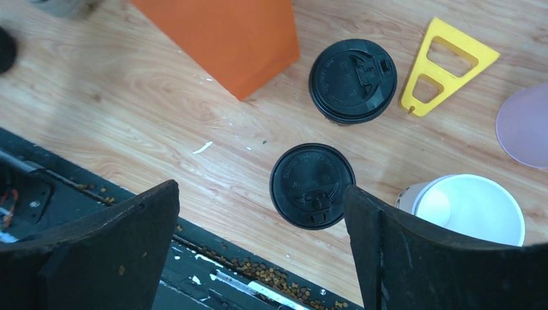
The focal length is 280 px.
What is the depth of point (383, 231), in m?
0.092
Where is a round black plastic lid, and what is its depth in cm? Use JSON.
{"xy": [313, 174], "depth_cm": 28.0}
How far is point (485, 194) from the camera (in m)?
0.248
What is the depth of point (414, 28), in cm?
38.8
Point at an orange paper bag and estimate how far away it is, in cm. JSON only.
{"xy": [236, 33], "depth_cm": 26.6}
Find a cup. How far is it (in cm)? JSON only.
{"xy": [522, 117], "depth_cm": 32.0}
